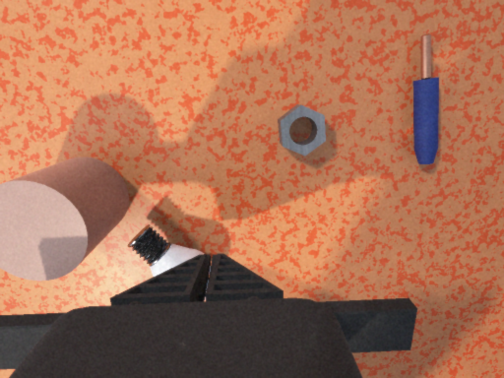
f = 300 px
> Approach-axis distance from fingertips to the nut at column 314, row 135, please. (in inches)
Something like 0.5 in.
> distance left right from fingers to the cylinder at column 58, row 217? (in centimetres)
I'd say 5.0 cm left.
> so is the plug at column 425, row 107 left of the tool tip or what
Nope
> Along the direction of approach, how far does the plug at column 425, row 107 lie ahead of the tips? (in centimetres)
Close to 1.2 cm.
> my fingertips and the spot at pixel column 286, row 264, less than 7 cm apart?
Yep
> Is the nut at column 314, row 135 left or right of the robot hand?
That's right.
